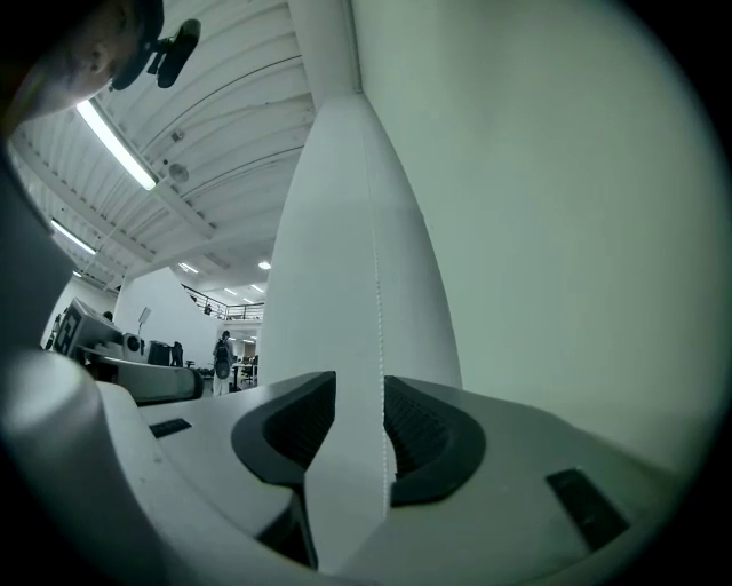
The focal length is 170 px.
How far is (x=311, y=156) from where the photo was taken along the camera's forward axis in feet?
1.130

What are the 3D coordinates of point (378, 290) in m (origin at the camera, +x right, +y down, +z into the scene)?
(0.018, -0.001, 0.205)

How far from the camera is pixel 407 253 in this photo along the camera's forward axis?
21.7cm

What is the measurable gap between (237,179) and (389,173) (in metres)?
1.752

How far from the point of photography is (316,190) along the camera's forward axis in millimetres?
289

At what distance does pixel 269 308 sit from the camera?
0.707ft

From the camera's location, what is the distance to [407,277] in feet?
0.672

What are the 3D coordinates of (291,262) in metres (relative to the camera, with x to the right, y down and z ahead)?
(-0.103, -0.041, 0.236)

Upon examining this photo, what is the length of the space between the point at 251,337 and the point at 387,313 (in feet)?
15.547

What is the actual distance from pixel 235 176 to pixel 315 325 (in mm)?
1866

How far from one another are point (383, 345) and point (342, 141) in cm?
47.9

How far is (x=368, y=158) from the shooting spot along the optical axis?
0.310 m

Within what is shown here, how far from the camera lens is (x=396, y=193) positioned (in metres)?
0.260

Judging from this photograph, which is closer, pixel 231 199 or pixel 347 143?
pixel 347 143

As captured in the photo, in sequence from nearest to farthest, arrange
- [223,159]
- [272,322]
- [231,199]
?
[272,322], [223,159], [231,199]

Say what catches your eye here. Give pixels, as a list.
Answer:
- white chain (380,321)

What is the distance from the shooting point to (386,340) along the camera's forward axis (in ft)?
0.598

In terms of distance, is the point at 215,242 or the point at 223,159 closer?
the point at 223,159
